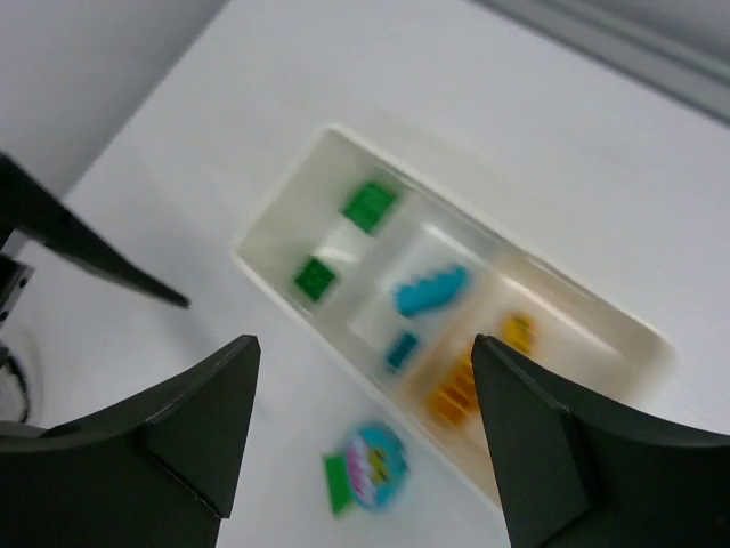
With a left-right mirroring error, which side of the gripper would the green brick at 315,276 show up on in the camera image, right or left? -> Right.
To slide the green brick at 315,276 away from the cyan-blue lego at 435,291, which way do I push it, left or right, from the camera's view? -> Left.
